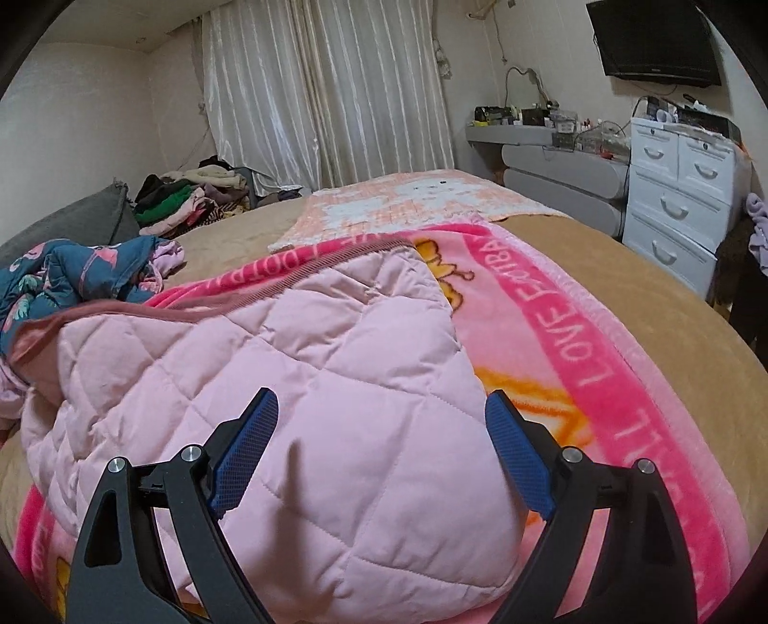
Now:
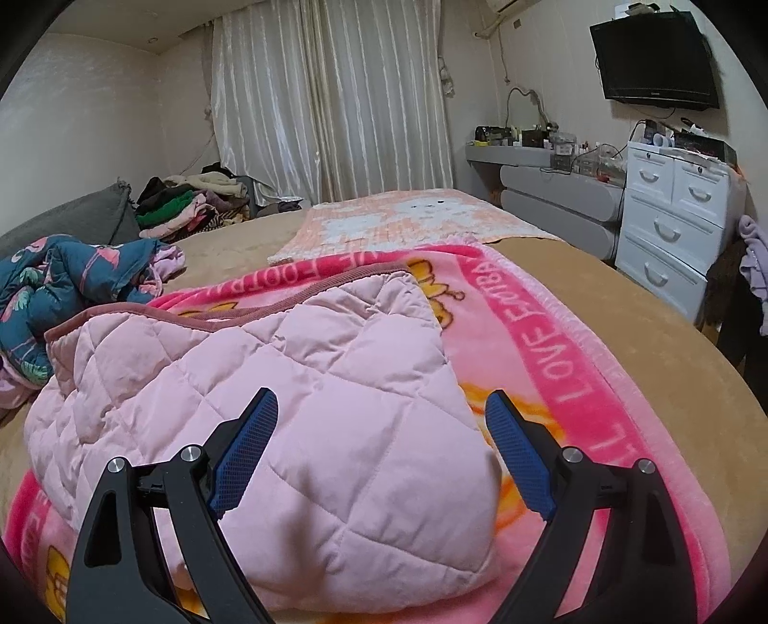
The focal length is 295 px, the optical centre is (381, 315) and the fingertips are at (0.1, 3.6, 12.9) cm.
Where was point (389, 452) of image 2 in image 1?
[397, 464]
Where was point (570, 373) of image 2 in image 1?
[588, 354]
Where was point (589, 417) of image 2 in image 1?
[611, 402]
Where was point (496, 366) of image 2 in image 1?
[511, 348]
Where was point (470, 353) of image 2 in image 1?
[483, 335]
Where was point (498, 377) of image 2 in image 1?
[513, 360]
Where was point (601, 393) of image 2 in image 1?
[622, 376]
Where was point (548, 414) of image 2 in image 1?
[569, 399]
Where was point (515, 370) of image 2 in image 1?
[532, 353]
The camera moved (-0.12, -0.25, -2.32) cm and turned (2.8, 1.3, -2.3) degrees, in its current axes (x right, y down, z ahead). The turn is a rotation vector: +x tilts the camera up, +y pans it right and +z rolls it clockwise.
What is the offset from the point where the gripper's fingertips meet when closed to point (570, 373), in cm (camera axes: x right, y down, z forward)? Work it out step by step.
Same point in image 1: (588, 354)
Lens distortion: too large to triangulate
Estimated depth ≈ 28.3 cm
Right of the camera ≈ 21.6 cm
Down from the camera ≈ 6.6 cm
From the fingertips = (right, down, depth) − fingertips = (21.6, 6.6, 28.3) − (0.1, 3.6, 12.9) = (21.5, 3.0, 15.4) cm
Between the fingers? no
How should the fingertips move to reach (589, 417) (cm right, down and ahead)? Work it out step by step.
Same point in image 1: (611, 402)
Lens distortion: too large to triangulate
Estimated depth ≈ 22.7 cm
Right of the camera ≈ 20.7 cm
Down from the camera ≈ 10.2 cm
From the fingertips = (right, down, depth) − fingertips = (20.7, 10.2, 22.7) − (0.1, 3.6, 12.9) = (20.6, 6.6, 9.8) cm
Between the fingers? no
